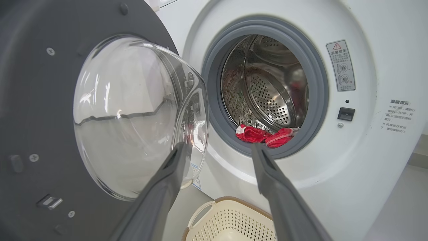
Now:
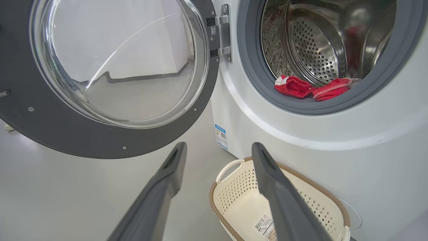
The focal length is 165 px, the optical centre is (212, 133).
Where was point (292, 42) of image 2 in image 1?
[251, 92]
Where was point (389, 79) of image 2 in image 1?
[314, 134]
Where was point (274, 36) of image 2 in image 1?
[235, 88]
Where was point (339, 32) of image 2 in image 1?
[285, 86]
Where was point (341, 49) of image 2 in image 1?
[288, 99]
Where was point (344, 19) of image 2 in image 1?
[287, 76]
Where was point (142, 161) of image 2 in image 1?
hidden
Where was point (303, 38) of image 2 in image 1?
[259, 89]
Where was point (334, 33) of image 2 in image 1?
[281, 87]
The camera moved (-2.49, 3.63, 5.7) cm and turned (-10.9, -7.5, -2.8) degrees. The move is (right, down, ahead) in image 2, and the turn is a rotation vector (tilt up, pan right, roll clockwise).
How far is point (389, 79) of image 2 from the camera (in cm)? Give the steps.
Same point in image 1: (314, 134)
Lens distortion: too large to triangulate
Depth ≈ 23.5 cm
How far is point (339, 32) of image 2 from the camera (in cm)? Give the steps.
Same point in image 1: (285, 86)
Lens distortion: too large to triangulate
Depth ≈ 52.6 cm
